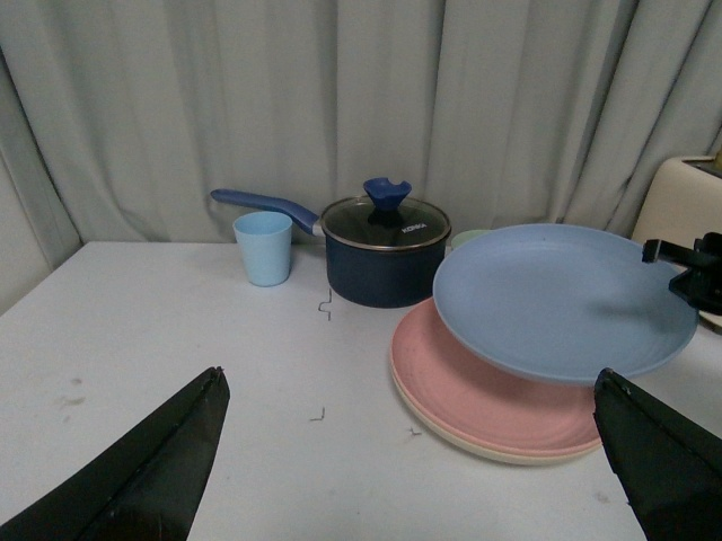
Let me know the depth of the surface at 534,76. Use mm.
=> roughly 570 millimetres
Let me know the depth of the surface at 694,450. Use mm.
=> roughly 74 millimetres
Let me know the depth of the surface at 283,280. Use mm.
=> roughly 619 millimetres
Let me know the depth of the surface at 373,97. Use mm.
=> roughly 572 millimetres
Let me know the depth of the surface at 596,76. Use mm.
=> roughly 559 millimetres
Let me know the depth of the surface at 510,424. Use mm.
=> roughly 401 millimetres
